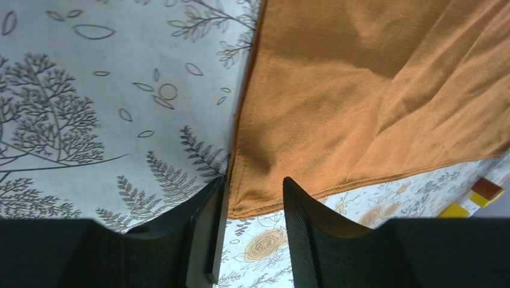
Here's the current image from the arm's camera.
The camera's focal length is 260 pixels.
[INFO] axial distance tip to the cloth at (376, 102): 5.2 centimeters
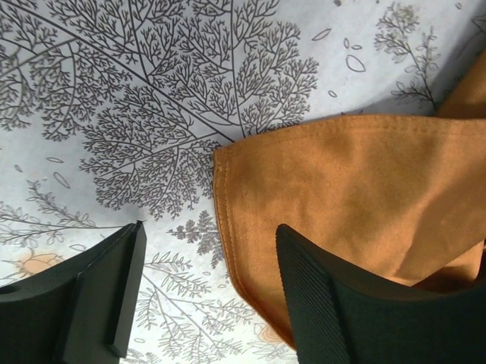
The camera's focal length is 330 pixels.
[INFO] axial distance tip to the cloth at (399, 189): 1.6 centimeters
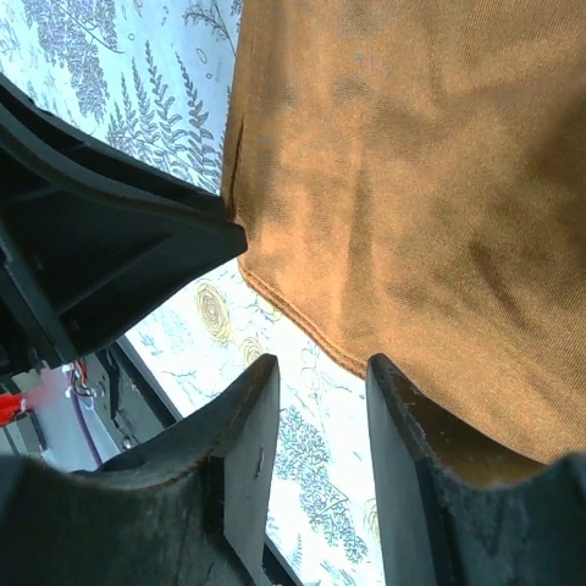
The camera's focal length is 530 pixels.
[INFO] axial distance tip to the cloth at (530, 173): 2.6 centimeters
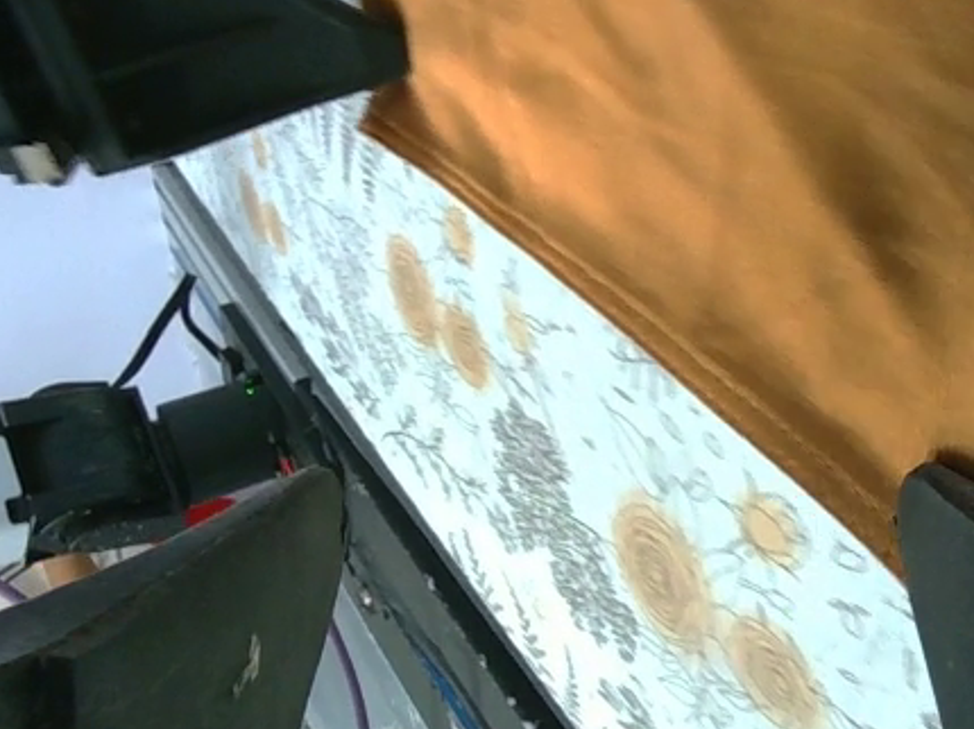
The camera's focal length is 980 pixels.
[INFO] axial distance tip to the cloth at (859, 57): 4.2 centimeters
